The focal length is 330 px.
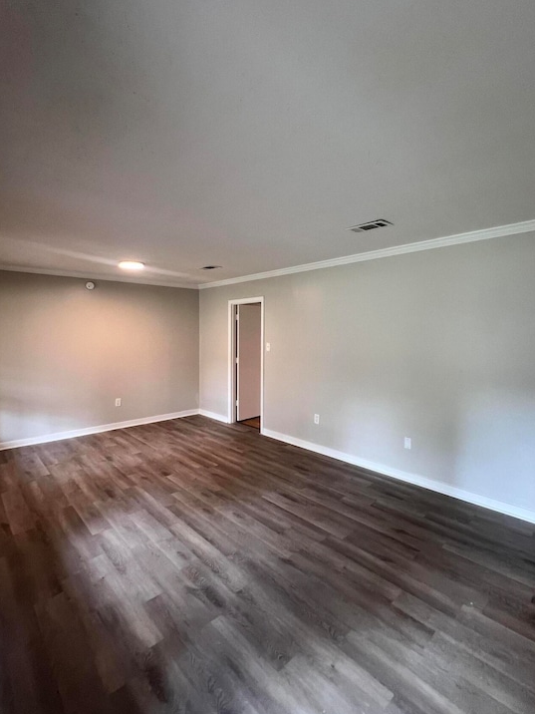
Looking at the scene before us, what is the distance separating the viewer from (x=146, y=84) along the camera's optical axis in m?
1.18

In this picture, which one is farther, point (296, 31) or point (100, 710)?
point (100, 710)

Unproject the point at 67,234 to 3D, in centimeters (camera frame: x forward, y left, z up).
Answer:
(303, 186, 114)

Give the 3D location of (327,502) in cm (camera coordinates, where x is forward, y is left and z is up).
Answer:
(316, -56, -135)

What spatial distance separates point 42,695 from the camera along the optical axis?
1487 mm

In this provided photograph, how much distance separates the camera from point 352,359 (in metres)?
4.04

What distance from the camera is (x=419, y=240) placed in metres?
3.29

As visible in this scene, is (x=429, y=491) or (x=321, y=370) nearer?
(x=429, y=491)

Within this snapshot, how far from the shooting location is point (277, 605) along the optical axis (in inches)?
77.9

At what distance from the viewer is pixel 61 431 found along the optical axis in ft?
16.4

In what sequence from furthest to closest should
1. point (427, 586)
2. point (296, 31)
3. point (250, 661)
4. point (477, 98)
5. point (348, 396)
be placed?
1. point (348, 396)
2. point (427, 586)
3. point (250, 661)
4. point (477, 98)
5. point (296, 31)

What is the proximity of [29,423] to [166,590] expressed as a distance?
12.5 ft

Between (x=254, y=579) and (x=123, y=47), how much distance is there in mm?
2704

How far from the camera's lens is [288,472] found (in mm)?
3859

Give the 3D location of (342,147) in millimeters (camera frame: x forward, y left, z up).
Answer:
(1600, -370, 1043)

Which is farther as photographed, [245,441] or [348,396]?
[245,441]

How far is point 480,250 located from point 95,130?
3140 mm

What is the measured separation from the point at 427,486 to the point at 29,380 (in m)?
5.22

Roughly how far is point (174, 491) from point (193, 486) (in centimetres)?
20

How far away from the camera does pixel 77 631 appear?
1.80 m

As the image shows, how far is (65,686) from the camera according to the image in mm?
1522

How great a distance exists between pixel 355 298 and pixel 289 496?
2.33m

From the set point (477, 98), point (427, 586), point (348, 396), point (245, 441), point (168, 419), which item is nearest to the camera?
point (477, 98)
